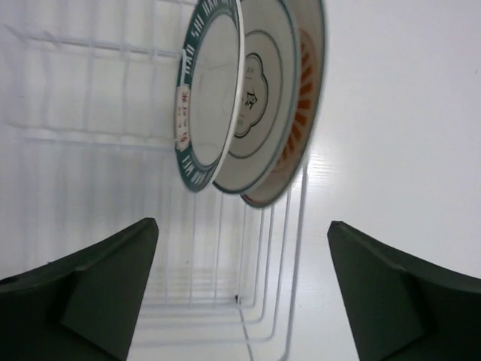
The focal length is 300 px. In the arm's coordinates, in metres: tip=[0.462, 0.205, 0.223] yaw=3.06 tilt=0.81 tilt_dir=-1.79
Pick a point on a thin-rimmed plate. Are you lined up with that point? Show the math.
Thin-rimmed plate: pixel (273, 62)
Spot straight below the gripper: (215, 190)
Gap right in the picture ≈ 0.039 m
Gap up in the picture ≈ 0.114 m
Picture right, in the arm's axes = (cos(yaw), sin(yaw)) = (cos(3.06), sin(3.06)) = (-0.997, 0.082)
Picture up, in the arm's axes = (-sin(yaw), cos(yaw)) = (-0.082, -0.997)
Move = gap right * picture right + gap up * picture up = 0.039 * (-0.997, 0.082) + 0.114 * (-0.082, -0.997) = (-0.048, -0.110) m
Goal = tip + move = (0.462, 0.205) + (-0.048, -0.110) = (0.414, 0.095) m
Length of the move = sqrt((-0.048)^2 + (-0.110)^2) = 0.120 m
Lined up (within 0.02 m)? 0.120 >= 0.02, so no
